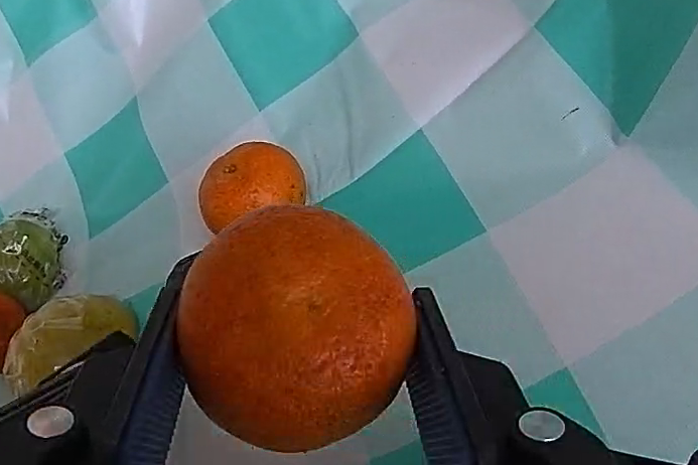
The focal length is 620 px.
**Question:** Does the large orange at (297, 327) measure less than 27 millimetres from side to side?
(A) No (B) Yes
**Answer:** (A) No

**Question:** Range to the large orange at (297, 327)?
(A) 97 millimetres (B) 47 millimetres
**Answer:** (A) 97 millimetres

